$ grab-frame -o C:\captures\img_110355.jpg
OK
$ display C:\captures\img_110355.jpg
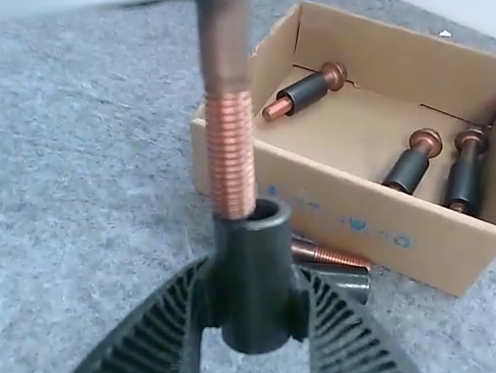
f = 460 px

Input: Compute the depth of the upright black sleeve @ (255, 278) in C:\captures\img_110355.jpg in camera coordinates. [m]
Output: approximately 0.10 m
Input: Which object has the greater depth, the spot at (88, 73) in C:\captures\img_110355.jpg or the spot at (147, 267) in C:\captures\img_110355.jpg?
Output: the spot at (88, 73) in C:\captures\img_110355.jpg
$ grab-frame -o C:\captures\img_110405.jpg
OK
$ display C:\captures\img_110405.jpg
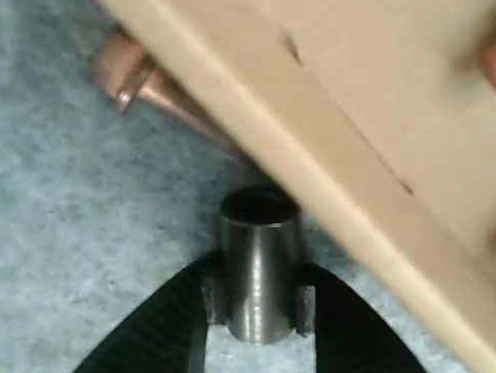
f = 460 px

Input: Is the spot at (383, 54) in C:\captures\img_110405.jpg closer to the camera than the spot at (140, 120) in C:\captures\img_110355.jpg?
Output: yes
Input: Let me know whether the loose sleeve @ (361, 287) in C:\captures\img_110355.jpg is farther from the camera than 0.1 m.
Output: yes
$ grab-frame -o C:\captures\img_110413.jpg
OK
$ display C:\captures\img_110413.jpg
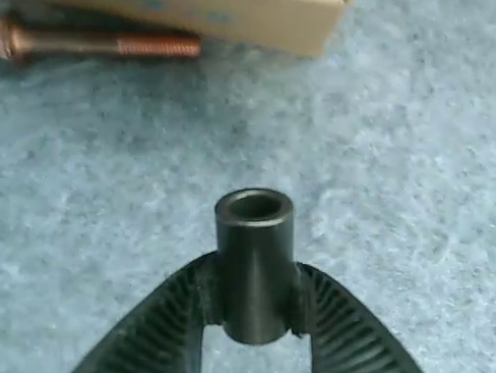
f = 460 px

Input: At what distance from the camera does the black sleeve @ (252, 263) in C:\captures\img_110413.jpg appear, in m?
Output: approximately 0.11 m
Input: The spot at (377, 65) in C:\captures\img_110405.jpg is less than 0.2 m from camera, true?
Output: yes
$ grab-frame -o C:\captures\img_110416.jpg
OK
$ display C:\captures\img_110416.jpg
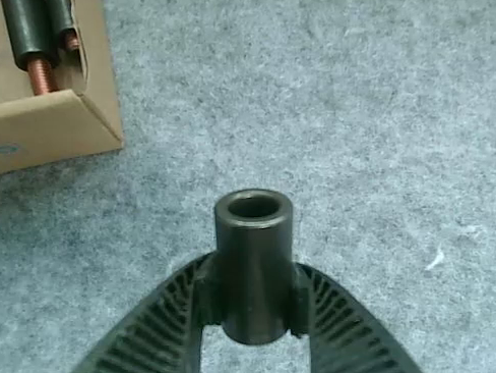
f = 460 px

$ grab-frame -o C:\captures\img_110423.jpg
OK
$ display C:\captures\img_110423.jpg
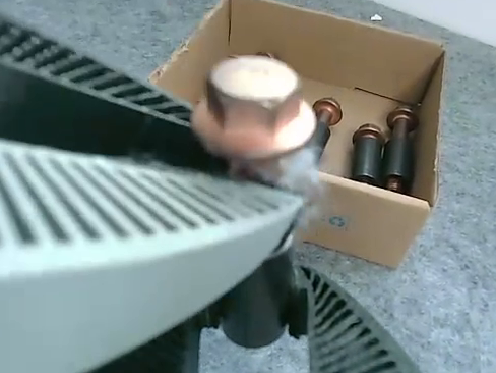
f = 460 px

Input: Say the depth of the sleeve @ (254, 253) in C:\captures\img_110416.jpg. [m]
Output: approximately 0.10 m
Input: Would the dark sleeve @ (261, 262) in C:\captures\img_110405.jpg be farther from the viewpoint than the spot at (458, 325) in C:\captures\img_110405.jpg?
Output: yes
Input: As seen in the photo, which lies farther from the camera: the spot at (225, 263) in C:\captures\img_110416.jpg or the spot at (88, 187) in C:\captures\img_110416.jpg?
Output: the spot at (88, 187) in C:\captures\img_110416.jpg
